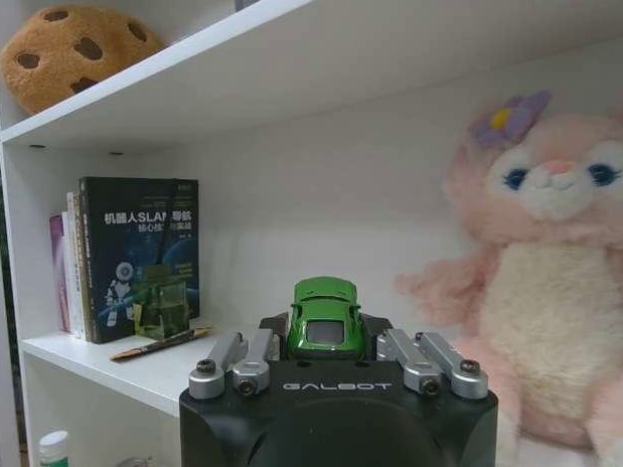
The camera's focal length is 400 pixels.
Camera-to-point at (153, 113) range? (in m) Answer: about 0.508 m
Does the point at (81, 32) lie farther from the camera than the point at (526, 54)? Yes or no? Answer: yes
So how far is the point at (157, 279) from the point at (336, 11)? (in m) Answer: about 0.475 m
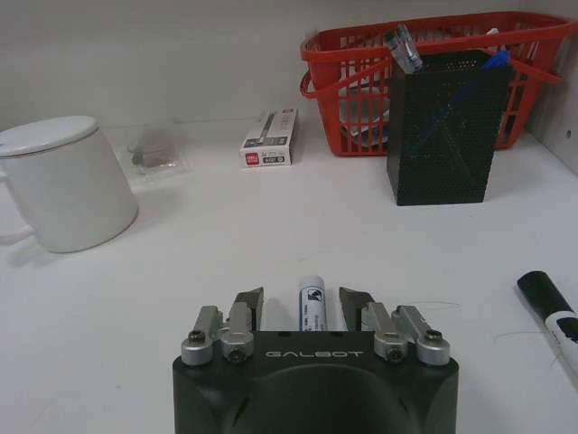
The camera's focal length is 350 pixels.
Camera-to-point at (260, 81) range? (in m) Answer: about 0.530 m
Does the small white marker located at (309, 303) lie farther from the camera than the red basket located at (442, 44)? Yes or no? Answer: no
So how far is the small white marker located at (309, 303) from the red basket located at (442, 44)? (in m) Answer: about 0.245 m
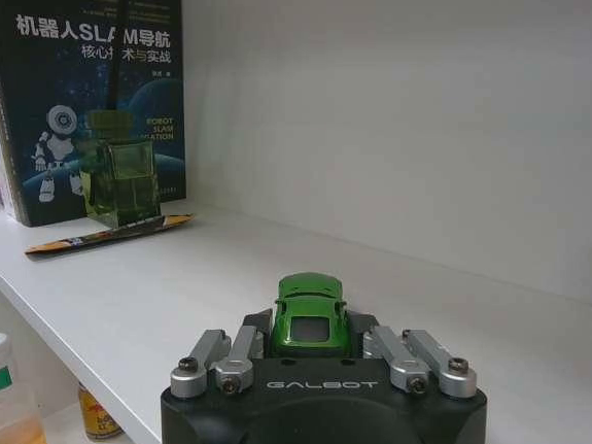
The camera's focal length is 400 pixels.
Camera-to-tiny green toy car located at (309, 309) range? (in m) Answer: about 0.200 m
Does the point at (377, 12) lie farther from the camera than the point at (75, 74)? Yes or no? Answer: no
So how far is the point at (308, 291) from the tiny green toy car located at (309, 309)? (in m) Answer: about 0.019 m
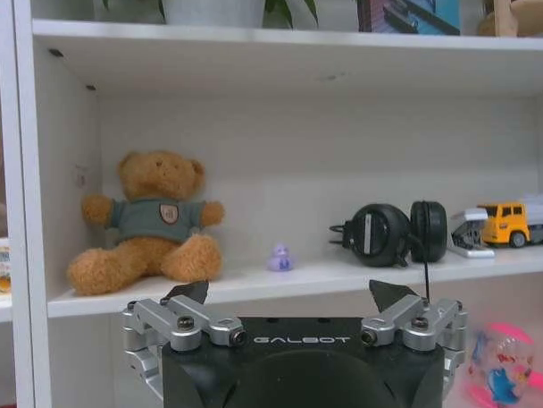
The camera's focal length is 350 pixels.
Camera-to-toy truck located at (518, 220) range? (in m) Answer: about 0.646 m
Does the point at (407, 141) lie farther from the camera than the point at (414, 55)? Yes or no? Answer: yes
So how far is the point at (25, 376) from the toy truck located at (518, 220)? (in m) Answer: about 0.809 m
